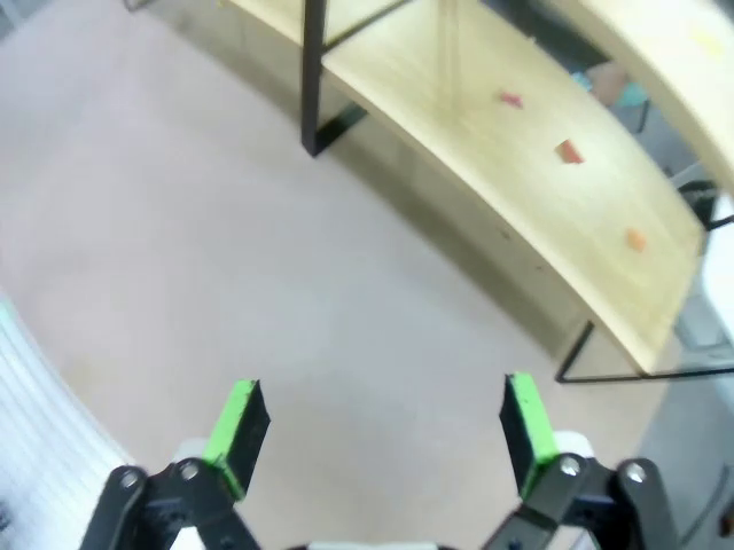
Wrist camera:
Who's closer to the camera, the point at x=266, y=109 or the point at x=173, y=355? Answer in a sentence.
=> Checking the point at x=266, y=109 against the point at x=173, y=355, the one with less depth is the point at x=173, y=355.
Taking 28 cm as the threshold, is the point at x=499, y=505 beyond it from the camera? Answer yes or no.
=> yes
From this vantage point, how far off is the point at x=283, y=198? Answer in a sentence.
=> The point at x=283, y=198 appears at a camera distance of 45.1 cm.
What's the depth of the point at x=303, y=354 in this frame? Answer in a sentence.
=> Measured from the camera, the point at x=303, y=354 is 42.3 cm away.
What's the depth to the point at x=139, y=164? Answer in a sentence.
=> In camera coordinates, the point at x=139, y=164 has a depth of 43.1 cm.
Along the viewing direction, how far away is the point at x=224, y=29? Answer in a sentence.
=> Looking through the camera, the point at x=224, y=29 is about 48.5 cm away.
